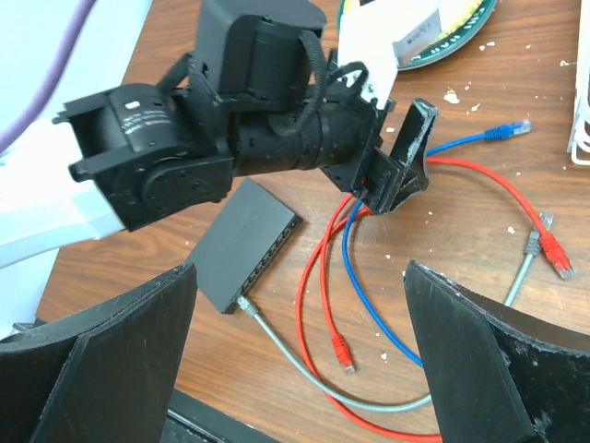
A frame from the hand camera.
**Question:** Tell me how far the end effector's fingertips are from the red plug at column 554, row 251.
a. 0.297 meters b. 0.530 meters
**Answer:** a.

